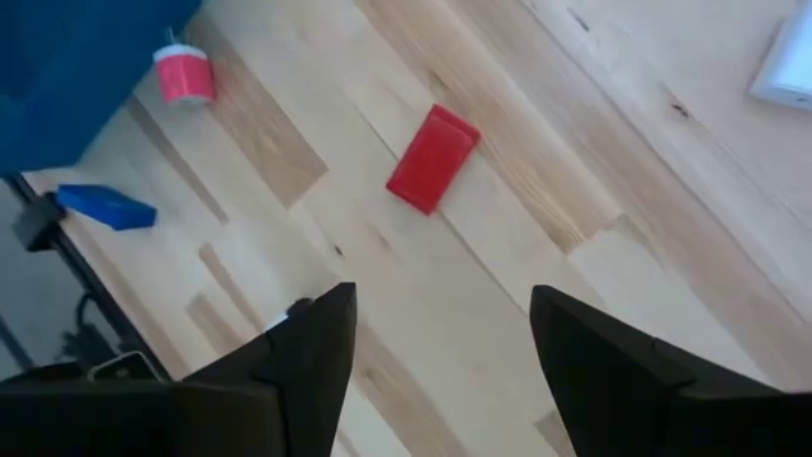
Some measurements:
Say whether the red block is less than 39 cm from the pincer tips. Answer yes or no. Yes
